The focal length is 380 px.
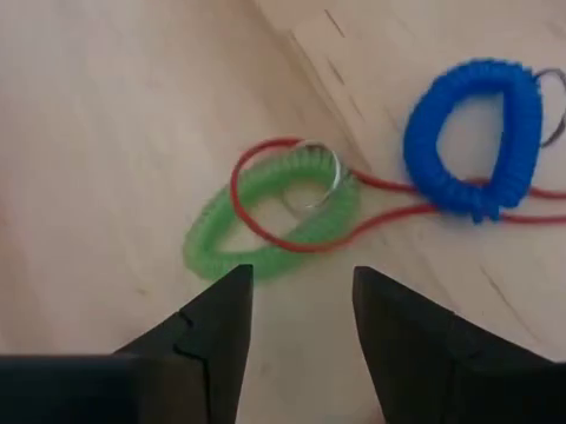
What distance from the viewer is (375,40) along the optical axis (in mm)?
146

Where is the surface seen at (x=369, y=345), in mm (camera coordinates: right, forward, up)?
(21, 93, -33)

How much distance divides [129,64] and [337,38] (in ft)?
0.275

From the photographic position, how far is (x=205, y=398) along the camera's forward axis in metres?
0.059

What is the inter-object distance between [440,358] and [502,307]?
0.072 m

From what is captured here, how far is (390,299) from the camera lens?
0.269ft

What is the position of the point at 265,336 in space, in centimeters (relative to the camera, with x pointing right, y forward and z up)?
(-0.6, 12.3, -4.0)

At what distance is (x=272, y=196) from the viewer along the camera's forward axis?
0.133m

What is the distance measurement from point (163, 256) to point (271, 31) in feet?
0.316

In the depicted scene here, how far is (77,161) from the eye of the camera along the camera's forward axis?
14.3 cm

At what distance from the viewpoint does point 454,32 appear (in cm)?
14.5

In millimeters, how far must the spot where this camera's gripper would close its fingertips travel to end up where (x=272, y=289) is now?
21

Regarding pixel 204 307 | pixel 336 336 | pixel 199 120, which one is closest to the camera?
pixel 204 307

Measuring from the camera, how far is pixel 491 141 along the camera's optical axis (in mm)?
132

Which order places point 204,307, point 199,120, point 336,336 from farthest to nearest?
point 199,120, point 336,336, point 204,307

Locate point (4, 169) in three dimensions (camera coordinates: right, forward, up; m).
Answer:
(-0.109, 0.145, 0.017)

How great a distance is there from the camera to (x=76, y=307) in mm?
129

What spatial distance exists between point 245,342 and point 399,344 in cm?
3.5

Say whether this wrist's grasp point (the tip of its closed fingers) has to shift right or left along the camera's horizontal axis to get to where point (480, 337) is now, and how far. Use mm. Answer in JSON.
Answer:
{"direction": "right", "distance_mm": 26}

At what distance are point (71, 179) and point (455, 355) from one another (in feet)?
0.456

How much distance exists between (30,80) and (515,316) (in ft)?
0.655

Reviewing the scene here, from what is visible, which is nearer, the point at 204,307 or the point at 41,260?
the point at 204,307

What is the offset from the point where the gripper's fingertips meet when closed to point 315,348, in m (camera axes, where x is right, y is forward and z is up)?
(0.002, 0.011, -0.024)

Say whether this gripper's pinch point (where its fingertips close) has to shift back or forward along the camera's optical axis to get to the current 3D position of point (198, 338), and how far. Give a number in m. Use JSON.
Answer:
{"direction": "back", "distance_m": 0.046}

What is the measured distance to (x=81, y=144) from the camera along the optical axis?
0.145 m

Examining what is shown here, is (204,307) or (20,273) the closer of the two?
(204,307)

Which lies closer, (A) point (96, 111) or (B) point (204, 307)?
(B) point (204, 307)
